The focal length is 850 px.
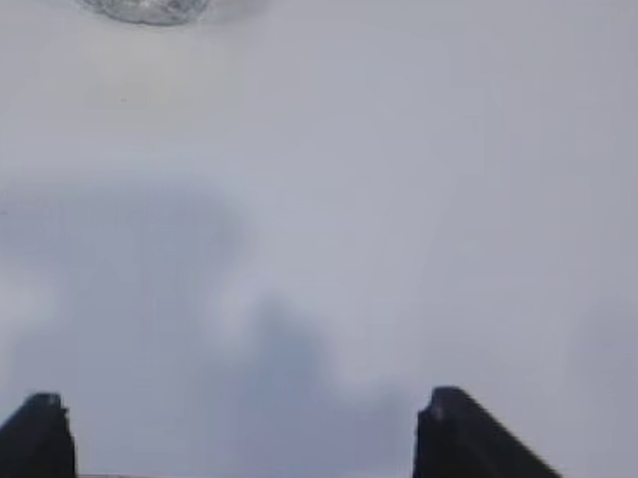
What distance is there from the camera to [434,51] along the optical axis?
333 mm

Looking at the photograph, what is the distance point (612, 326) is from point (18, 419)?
0.25 meters

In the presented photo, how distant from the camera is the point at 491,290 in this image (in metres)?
0.31

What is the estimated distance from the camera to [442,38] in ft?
1.10

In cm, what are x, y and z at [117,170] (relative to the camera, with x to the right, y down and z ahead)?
(-7.5, -2.5, 31.0)

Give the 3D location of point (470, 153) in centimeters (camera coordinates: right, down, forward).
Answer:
(5.6, -3.2, 32.2)

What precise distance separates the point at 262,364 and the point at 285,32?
13.0 cm

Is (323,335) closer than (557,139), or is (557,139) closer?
(323,335)

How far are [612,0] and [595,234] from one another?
0.10 meters

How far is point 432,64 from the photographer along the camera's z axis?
33.1cm

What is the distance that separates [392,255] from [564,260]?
2.40 inches

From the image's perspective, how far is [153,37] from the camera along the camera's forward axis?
327 mm

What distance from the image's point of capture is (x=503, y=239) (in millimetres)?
314

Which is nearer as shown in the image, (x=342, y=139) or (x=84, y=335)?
(x=84, y=335)

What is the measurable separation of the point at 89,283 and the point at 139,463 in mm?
65

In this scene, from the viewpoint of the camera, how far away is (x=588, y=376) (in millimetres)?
302

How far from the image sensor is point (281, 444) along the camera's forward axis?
0.945 ft

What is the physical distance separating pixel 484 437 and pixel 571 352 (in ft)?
0.70

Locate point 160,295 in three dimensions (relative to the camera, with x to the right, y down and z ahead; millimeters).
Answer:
(-56, 20, 299)

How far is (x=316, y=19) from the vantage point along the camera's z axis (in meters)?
0.33
